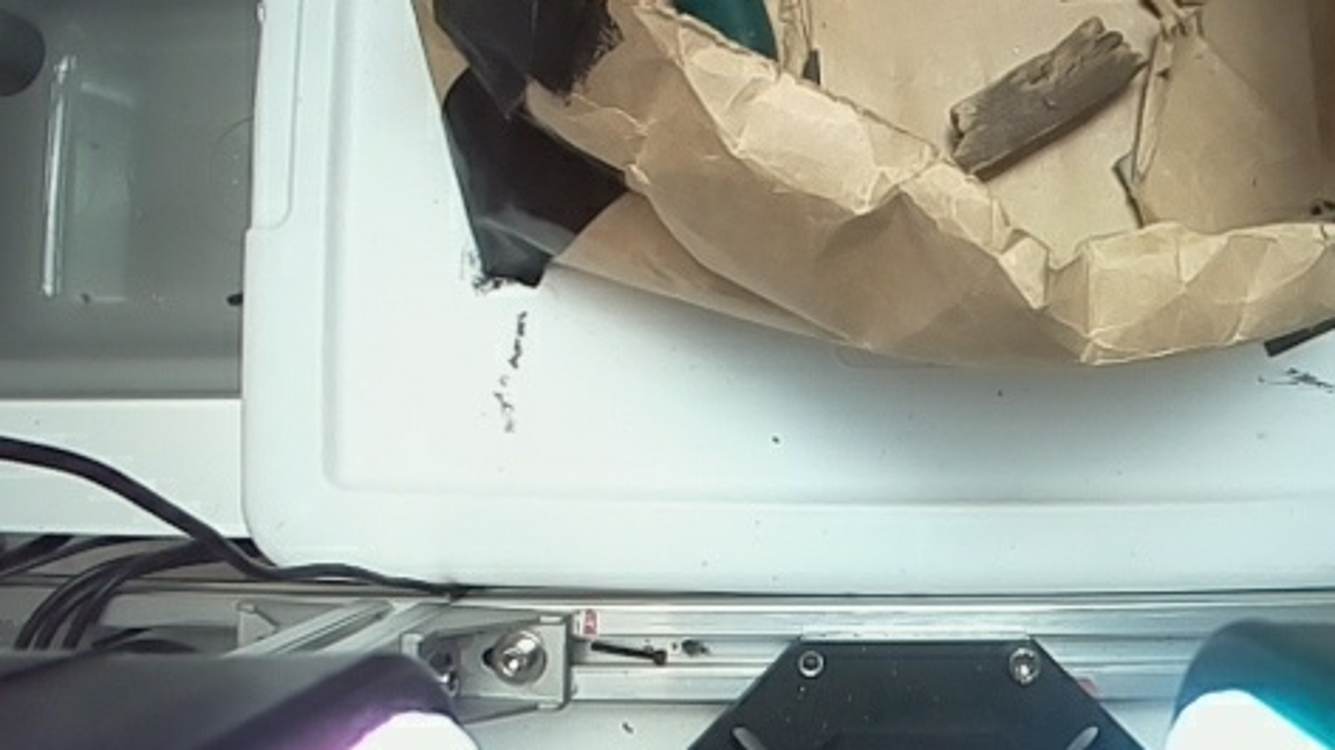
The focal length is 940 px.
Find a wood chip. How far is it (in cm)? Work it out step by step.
Location: (1056, 89)
Opposite edges: (1021, 66), (1062, 131)
Apparent size = sqrt((1062 - 1021)^2 + (131 - 66)^2) = 77 px
True size: about 2.3 cm
Distance from the camera = focal length * true size / apparent size = 940 * 2.3 / 77 = 28.1 cm
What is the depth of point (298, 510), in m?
0.283
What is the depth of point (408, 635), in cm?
28.0
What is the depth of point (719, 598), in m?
0.282
